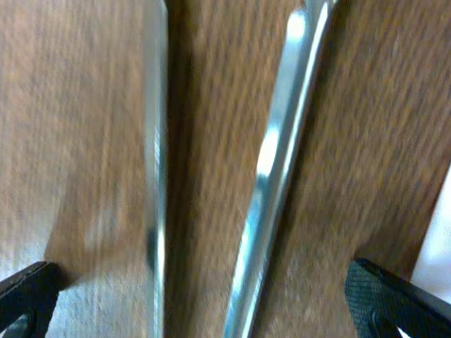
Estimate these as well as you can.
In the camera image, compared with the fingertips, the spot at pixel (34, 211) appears higher.
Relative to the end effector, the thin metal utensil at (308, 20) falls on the right.
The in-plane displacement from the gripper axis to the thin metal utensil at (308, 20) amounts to 3 cm right and 7 cm up.
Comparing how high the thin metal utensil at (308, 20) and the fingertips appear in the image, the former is higher.
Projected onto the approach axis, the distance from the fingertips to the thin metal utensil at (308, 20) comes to 1 cm.
